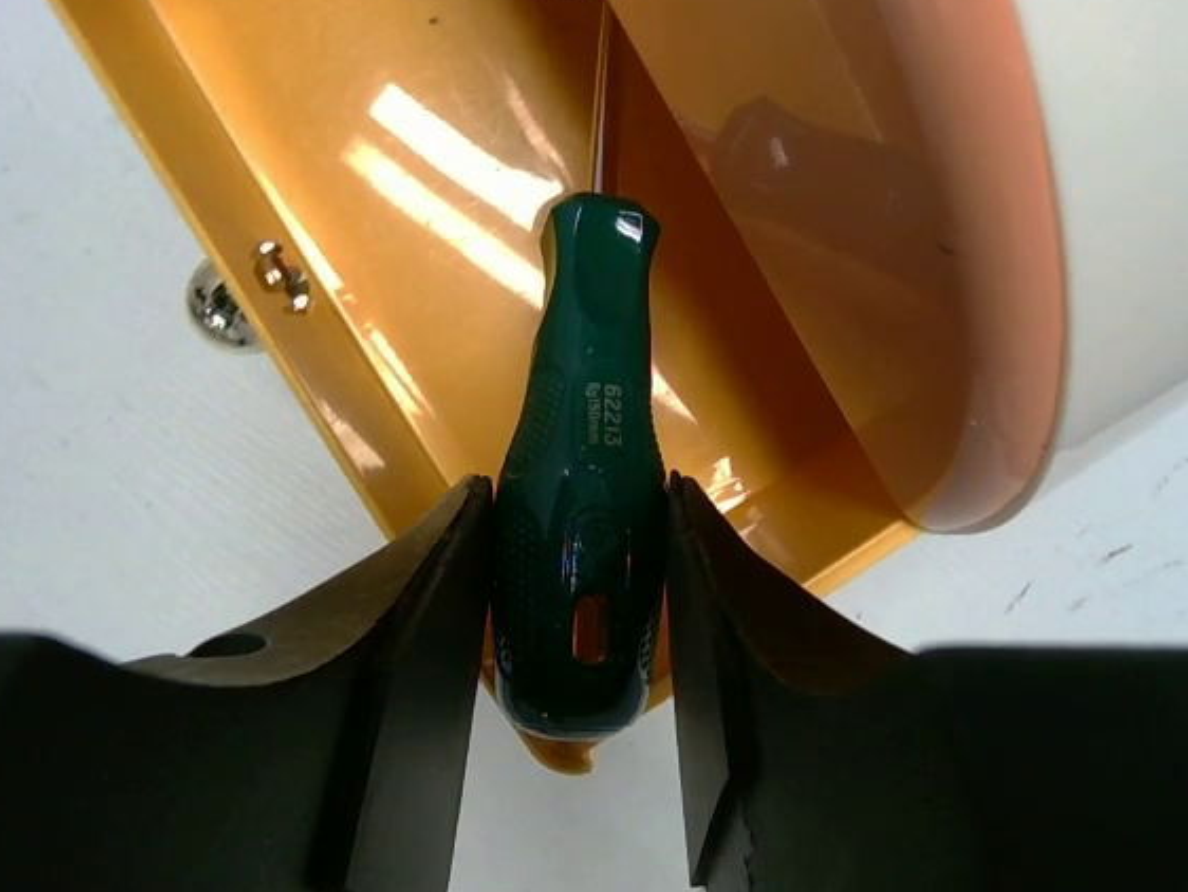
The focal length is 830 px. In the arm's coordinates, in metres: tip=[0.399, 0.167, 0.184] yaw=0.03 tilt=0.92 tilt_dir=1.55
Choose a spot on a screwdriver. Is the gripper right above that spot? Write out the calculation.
Screwdriver: at (580, 569)
Where the gripper would land: (580, 495)
Gap right in the image ≈ 0.000 m
Gap up in the image ≈ -0.011 m
Image right, in the arm's axes = (cos(yaw), sin(yaw)) = (cos(0.03), sin(0.03)) = (1.000, 0.030)
Image up, in the arm's axes = (-sin(yaw), cos(yaw)) = (-0.030, 1.000)
Move = gap right · image right + gap up · image up = 0.000 · (1.000, 0.030) + (-0.011) · (-0.030, 1.000) = (0.000, -0.011) m
New position = tip + move = (0.399, 0.167) + (0.000, -0.011) = (0.399, 0.156) m
Distance to move = √(0.000² + (-0.011)²) = 0.011 m
Lined up (within 0.02 m)? 0.011 < 0.02, so yes
